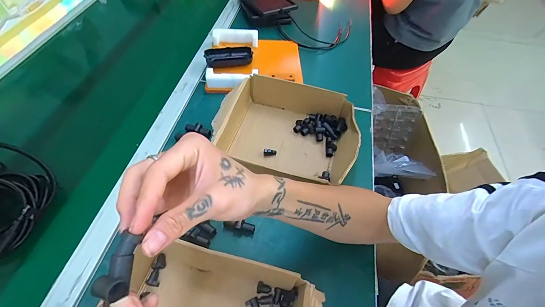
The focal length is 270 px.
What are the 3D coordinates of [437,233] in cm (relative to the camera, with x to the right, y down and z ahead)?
(19.2, 9.3, 31.6)

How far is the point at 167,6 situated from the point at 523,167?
2284mm

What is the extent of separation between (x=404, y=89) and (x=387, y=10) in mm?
323

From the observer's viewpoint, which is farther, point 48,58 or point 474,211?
point 48,58

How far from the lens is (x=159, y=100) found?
1.37 meters

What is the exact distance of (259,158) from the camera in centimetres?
51.2

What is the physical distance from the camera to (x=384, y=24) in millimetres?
932

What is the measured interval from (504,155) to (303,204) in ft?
6.67

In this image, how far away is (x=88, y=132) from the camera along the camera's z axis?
1236 mm

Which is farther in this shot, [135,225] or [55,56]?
[55,56]

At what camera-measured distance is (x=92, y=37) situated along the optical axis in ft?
3.62

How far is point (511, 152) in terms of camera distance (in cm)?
171.7

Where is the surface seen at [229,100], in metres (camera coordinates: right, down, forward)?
(-0.080, -0.097, 0.499)

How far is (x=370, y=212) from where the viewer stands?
0.36m

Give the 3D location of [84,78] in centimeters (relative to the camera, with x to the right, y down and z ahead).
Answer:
(-81.1, -32.1, 116.2)

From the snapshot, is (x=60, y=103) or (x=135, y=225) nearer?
(x=135, y=225)

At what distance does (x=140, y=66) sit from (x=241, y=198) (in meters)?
1.26

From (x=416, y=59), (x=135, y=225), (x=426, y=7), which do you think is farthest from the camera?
(x=416, y=59)

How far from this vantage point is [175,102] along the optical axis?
584 mm

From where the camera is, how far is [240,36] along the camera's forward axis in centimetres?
68.4

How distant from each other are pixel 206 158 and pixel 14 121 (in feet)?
4.06

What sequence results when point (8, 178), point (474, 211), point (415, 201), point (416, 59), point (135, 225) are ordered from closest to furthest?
point (135, 225) → point (474, 211) → point (415, 201) → point (8, 178) → point (416, 59)

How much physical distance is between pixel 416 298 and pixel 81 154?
4.547 ft
